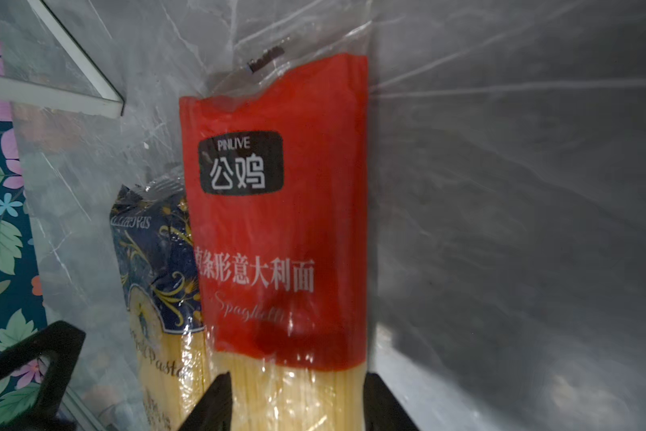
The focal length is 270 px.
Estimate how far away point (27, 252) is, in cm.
42.1
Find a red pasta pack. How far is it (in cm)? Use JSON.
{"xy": [279, 209], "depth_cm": 9.8}
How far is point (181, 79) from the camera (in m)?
0.153
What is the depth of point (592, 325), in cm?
7.6
